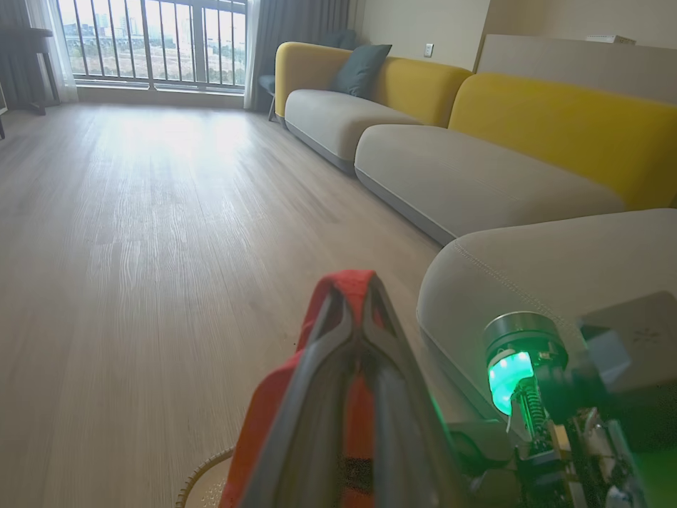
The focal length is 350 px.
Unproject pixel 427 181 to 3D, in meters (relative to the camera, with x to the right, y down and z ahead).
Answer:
(0.353, -0.290, 1.357)

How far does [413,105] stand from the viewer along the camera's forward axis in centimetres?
217.1

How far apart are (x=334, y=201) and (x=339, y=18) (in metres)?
2.807

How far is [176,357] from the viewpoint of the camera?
840mm

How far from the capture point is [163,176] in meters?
1.778

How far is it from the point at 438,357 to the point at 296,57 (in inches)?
105.41

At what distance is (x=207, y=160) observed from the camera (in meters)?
2.061

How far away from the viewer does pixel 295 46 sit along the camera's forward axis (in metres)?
2.682

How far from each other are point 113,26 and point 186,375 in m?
3.588

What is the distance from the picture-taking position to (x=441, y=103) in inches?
77.83

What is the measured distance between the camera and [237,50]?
359.4 cm

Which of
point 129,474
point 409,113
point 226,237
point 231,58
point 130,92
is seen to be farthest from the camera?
point 231,58

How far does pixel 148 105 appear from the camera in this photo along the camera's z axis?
3.177 metres

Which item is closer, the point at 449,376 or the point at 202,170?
the point at 449,376

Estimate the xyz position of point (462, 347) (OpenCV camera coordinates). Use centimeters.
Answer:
(25.3, 19.1, 70.0)

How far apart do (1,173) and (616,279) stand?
2315 mm

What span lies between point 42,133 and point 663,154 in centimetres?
322.7

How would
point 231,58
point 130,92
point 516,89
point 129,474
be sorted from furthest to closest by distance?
point 231,58 > point 130,92 > point 516,89 > point 129,474

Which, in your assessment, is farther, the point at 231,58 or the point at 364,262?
the point at 231,58

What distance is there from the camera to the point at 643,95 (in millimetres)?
1393

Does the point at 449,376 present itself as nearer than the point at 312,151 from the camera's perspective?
Yes

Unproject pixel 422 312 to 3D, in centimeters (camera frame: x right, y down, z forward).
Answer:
(19.7, 13.7, 81.1)

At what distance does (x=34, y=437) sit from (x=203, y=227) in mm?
837
